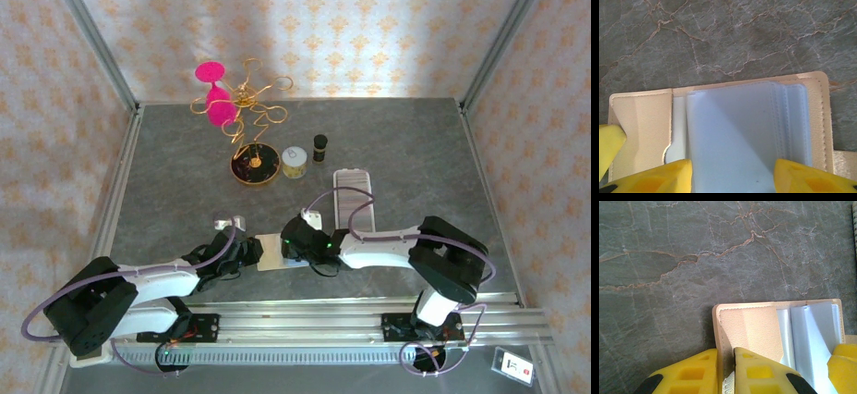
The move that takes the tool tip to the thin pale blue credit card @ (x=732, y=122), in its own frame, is 0.1 cm to the left, 2.0 cm up and 1.5 cm forward.
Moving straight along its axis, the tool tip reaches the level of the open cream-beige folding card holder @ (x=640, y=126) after 4.1 cm.
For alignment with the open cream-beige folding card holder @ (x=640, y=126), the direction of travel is left.
